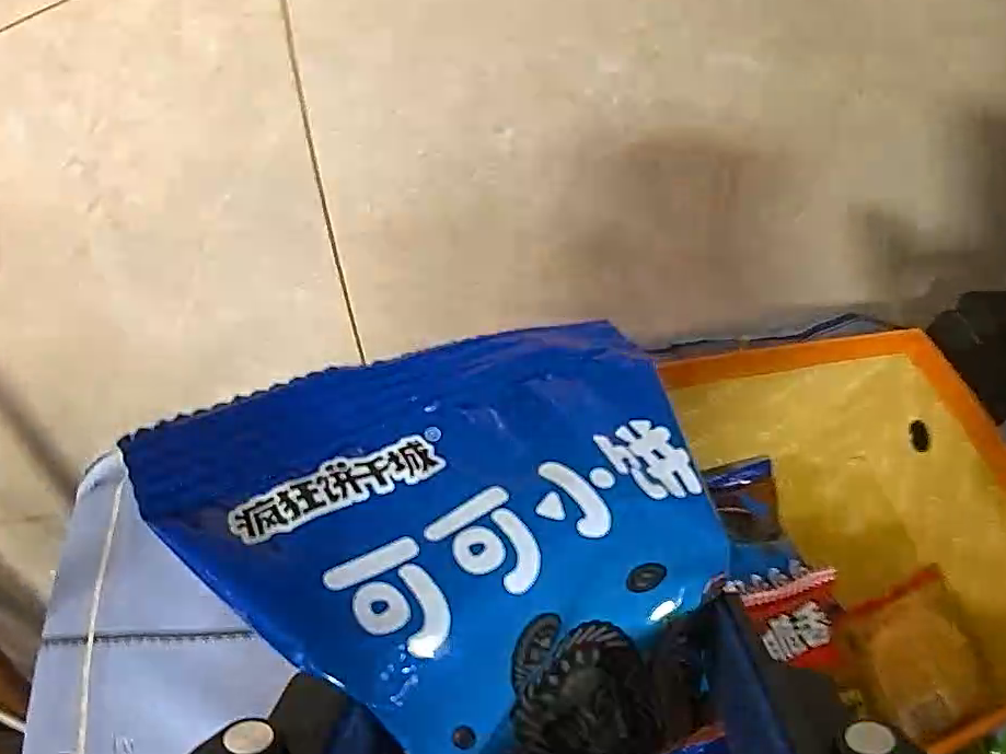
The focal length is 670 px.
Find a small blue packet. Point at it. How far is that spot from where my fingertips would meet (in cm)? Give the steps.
Where the fingertips would meet: at (553, 621), depth ≈ 13.1 cm
Small blue packet: at (417, 514), depth ≈ 9.7 cm
Forward = object depth - fingertip depth = 9.7 - 13.1 = -3.4 cm
Right of the fingertips ≈ -2.0 cm
Down from the fingertips ≈ -2.5 cm
Straight-line distance = √(forward² + right² + down²) = √((-3.4)² + (-2.0)² + (-2.5)²) = 4.7 cm
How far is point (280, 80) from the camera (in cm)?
28.2
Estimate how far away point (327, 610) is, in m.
0.088
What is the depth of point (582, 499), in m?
0.105
